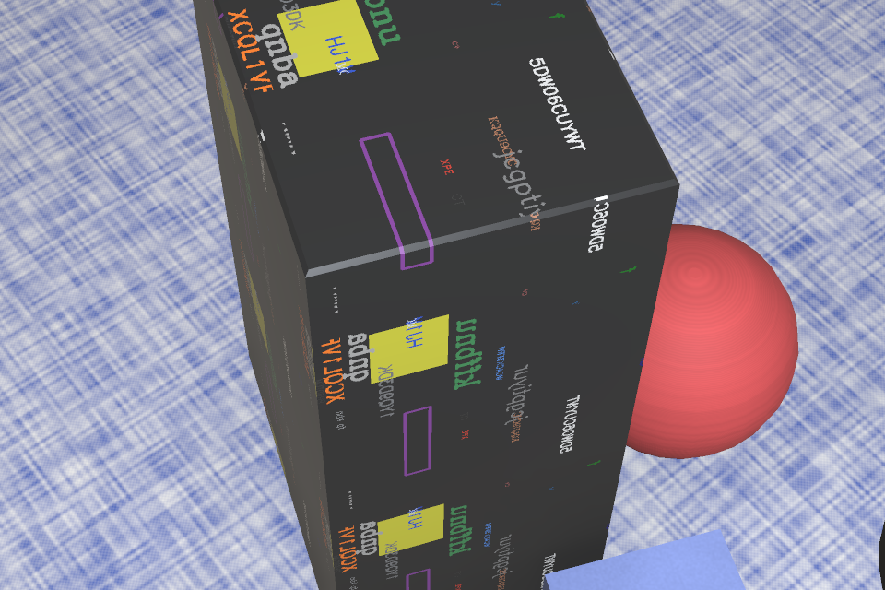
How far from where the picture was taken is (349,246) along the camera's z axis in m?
0.25

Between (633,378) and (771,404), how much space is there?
0.09 meters

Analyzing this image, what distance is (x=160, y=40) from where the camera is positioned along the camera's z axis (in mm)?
492

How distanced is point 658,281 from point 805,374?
0.523 ft

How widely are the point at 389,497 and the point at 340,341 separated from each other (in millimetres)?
58

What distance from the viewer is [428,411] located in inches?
11.48

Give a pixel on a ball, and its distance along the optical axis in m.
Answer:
[713,348], 0.371 m

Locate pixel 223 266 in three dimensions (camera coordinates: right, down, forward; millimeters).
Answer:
(-59, -8, 445)

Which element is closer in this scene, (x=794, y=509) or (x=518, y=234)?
(x=518, y=234)

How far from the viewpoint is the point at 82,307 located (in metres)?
0.44

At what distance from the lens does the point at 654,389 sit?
37.4 centimetres

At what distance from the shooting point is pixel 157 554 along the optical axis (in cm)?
39.6

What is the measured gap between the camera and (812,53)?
492mm

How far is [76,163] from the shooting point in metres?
0.47

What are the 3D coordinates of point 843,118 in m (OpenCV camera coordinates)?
(0.116, -0.051, 0.478)

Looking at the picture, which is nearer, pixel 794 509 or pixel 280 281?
pixel 280 281

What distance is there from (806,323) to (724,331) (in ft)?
0.24

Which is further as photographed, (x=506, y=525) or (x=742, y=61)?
(x=742, y=61)
